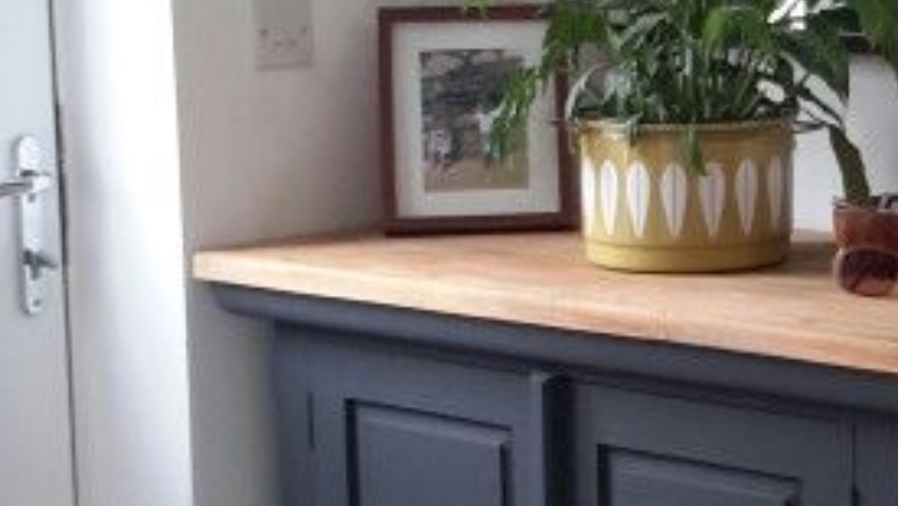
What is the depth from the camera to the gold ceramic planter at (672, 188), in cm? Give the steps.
Opposite edges: (578, 198), (793, 198)
Real size across the view: about 22.5 cm
Size in the image = 793 - 578 = 215 px
Focal length: about 2470 px
Depth = focal length * real size / size in the image = 2470 * 22.5 / 215 = 258.5 cm
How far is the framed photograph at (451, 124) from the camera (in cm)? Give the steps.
Opposite edges: (476, 10), (476, 231)
Real size across the view: about 26.5 cm
Size in the image = 231 - 10 = 221 px
Depth = focal length * real size / size in the image = 2470 * 26.5 / 221 = 296.2 cm
